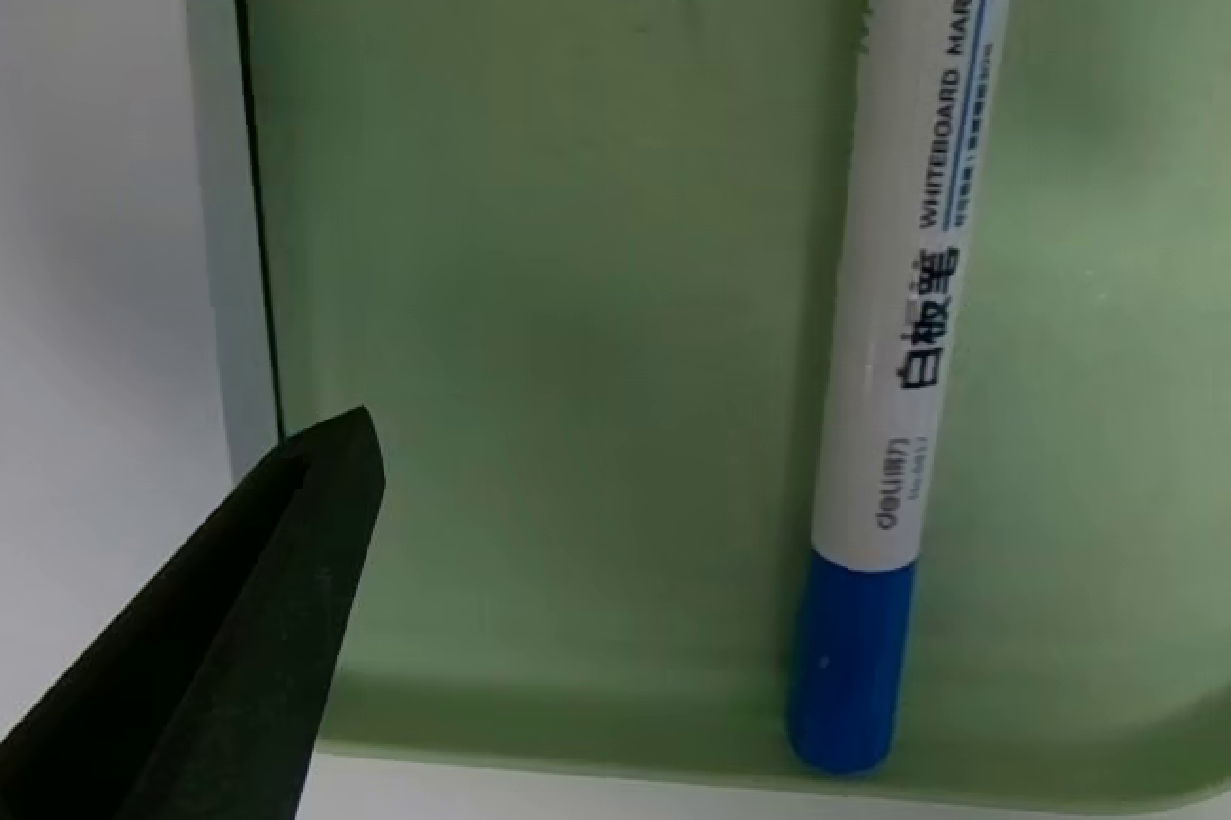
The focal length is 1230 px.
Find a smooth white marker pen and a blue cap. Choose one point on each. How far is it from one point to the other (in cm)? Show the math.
Smooth white marker pen: at (908, 84), depth ≈ 13.6 cm
Blue cap: at (856, 601), depth ≈ 17.4 cm
Gap across the image ≈ 6.0 cm
Depth gap = 17.4 - 13.6 = 3.8 cm
Distance = sqrt(gap across the image^2 + depth gap^2) = sqrt(6.0^2 + 3.8^2) = 7.1 cm
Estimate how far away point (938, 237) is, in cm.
14.6
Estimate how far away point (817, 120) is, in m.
0.15
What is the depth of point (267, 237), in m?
0.16
